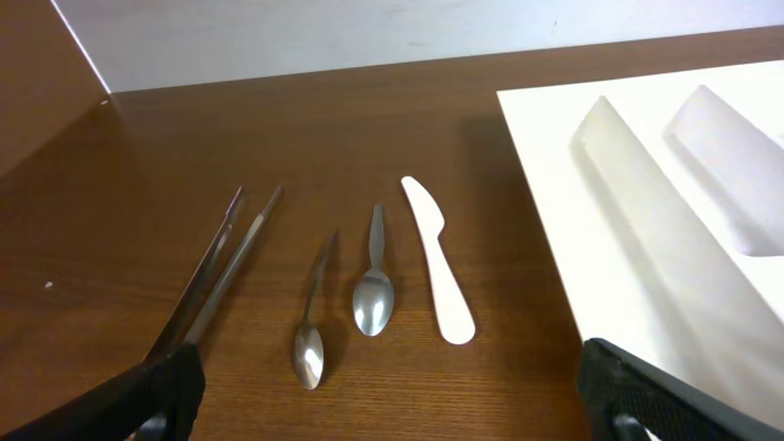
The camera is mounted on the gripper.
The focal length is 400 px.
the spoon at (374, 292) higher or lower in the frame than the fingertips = higher
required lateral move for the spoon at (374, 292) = left
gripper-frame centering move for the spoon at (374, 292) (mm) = 13 left, 90 down
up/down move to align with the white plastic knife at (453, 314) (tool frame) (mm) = 99 down
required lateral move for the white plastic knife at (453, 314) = right
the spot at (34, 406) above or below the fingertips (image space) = below
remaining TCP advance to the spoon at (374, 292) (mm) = 152
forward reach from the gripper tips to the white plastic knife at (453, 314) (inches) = 6
